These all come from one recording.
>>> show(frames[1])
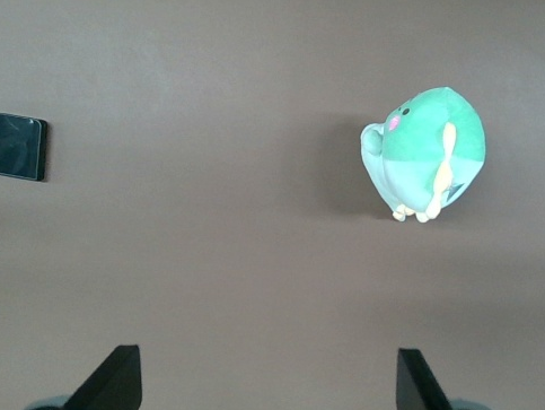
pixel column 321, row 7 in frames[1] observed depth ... 56.9 cm
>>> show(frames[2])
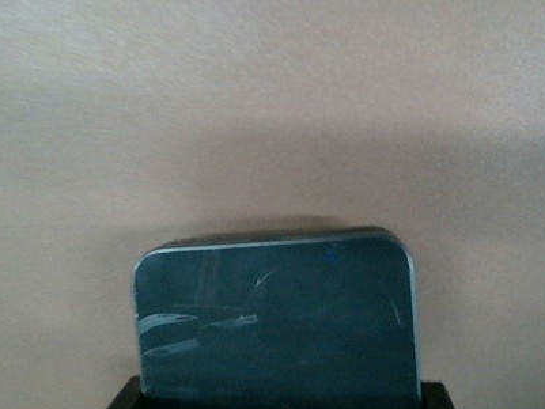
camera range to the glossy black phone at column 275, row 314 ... 13.9 cm
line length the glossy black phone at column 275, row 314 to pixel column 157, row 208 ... 5.3 cm
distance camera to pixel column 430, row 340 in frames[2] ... 17.1 cm
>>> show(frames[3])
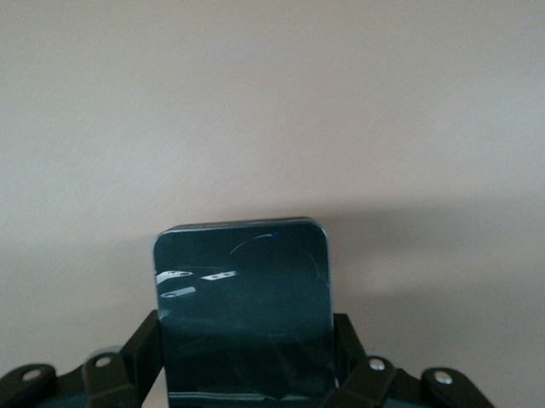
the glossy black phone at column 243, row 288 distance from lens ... 13.7 cm
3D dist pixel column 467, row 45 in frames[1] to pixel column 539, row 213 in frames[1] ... 25.1 cm
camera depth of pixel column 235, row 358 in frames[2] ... 14.1 cm
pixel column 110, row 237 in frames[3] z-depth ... 19.4 cm
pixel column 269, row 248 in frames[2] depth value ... 13.9 cm
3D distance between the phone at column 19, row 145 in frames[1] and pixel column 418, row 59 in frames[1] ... 55.8 cm
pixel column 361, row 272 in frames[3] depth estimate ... 19.3 cm
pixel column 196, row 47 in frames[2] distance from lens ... 15.7 cm
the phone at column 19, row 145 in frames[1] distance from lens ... 62.3 cm
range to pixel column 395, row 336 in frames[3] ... 19.4 cm
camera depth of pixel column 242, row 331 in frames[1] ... 64.0 cm
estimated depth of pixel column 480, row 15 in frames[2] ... 15.0 cm
